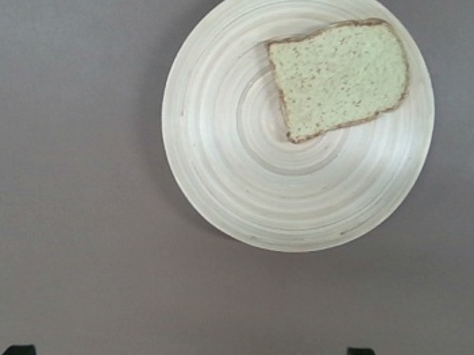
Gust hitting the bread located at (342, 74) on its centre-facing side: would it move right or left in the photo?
right
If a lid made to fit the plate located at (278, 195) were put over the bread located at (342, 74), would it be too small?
no
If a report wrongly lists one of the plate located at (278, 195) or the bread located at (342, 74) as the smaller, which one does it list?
the plate
